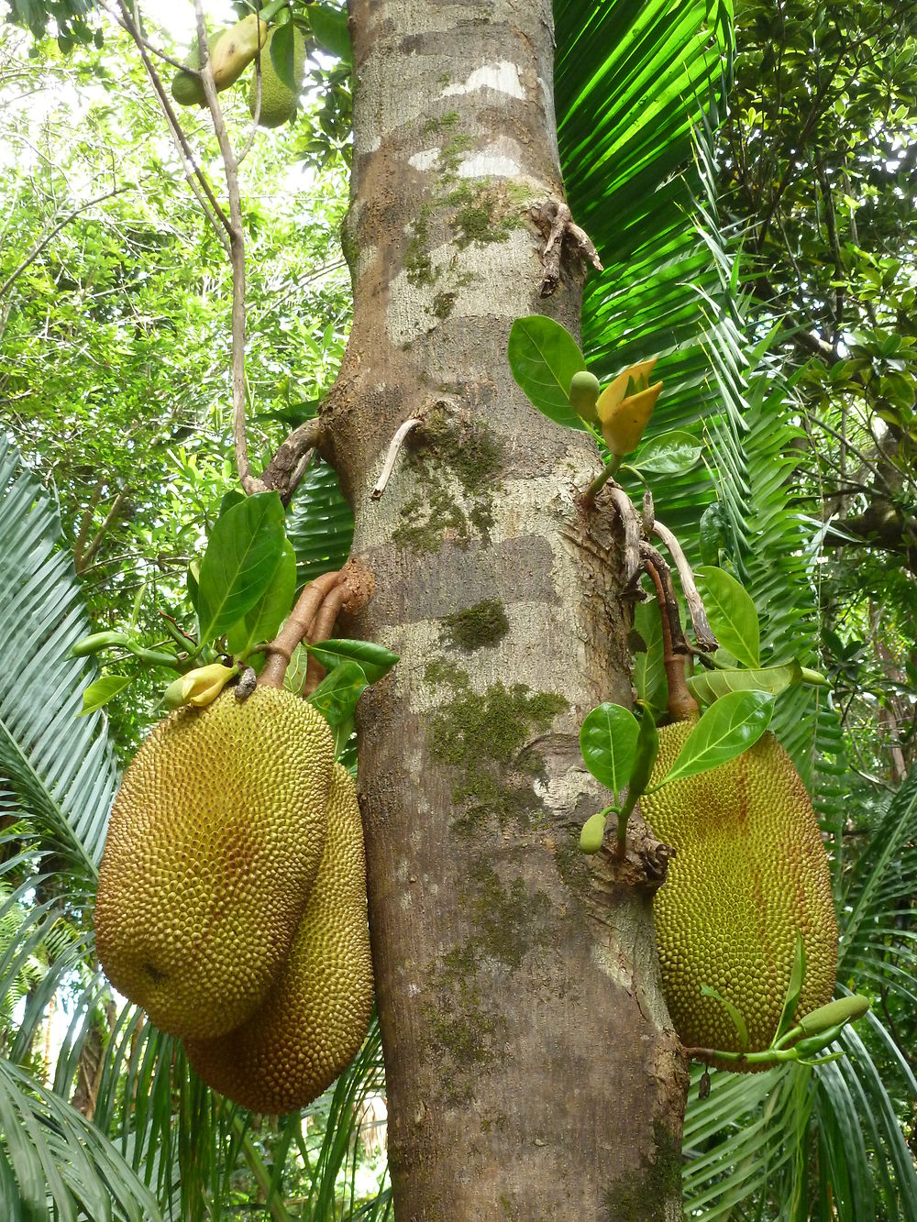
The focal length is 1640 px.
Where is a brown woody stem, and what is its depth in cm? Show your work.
Pixel: (669, 654)
Edge pixels: (653, 547), (685, 720)
Span in pixels = √((685 - 653)² + (720 - 547)²) = 176 px
Physical span ≈ 19.3 cm
Depth = focal length · physical span / span in pixels = 1640 · 19.3 / 176 = 179.8 cm
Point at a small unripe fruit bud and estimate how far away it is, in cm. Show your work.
Pixel: (834, 1013)
Edge pixels: (801, 1027), (868, 1001)
Span in pixels = √((868 - 801)² + (1027 - 1001)²) = 72 px
Physical span ≈ 6.4 cm
Depth = focal length · physical span / span in pixels = 1640 · 6.4 / 72 = 145.8 cm
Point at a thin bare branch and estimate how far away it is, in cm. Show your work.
Pixel: (689, 589)
Edge pixels: (658, 521), (712, 652)
Span in pixels = √((712 - 658)² + (652 - 521)²) = 142 px
Physical span ≈ 15.0 cm
Depth = focal length · physical span / span in pixels = 1640 · 15.0 / 142 = 173.2 cm
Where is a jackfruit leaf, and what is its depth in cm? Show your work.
Pixel: (238, 561)
Edge pixels: (204, 641), (270, 492)
Span in pixels = √((270 - 204)² + (641 - 492)²) = 163 px
Physical span ≈ 16.5 cm
Depth = focal length · physical span / span in pixels = 1640 · 16.5 / 163 = 166.0 cm
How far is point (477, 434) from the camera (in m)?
1.73
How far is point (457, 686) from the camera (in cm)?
162.8
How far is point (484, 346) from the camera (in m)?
1.78
